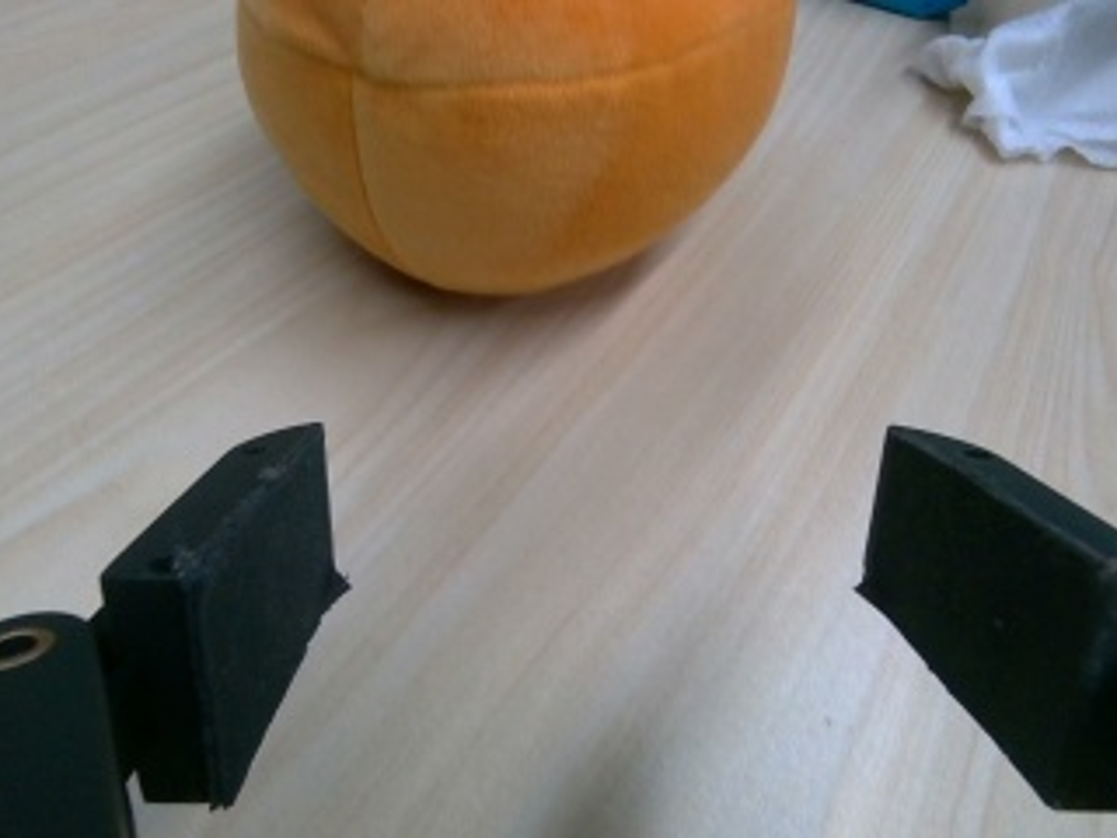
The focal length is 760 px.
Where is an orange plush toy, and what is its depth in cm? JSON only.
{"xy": [504, 130], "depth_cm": 13.8}
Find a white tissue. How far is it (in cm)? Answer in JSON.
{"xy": [1059, 75], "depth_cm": 28.7}
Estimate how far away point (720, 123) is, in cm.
15.7
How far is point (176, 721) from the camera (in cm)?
6.7
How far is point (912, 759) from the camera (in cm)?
14.5
